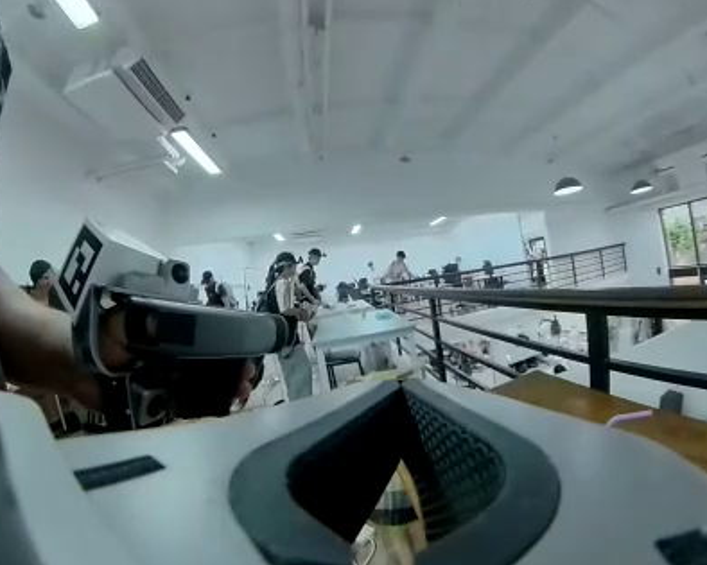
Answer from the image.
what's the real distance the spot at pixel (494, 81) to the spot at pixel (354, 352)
approximately 4.16 metres
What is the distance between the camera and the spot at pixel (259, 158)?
approximately 4.50 metres
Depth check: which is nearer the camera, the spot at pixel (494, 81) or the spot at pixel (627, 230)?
the spot at pixel (494, 81)
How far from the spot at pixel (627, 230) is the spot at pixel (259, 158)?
approximately 8.94 metres
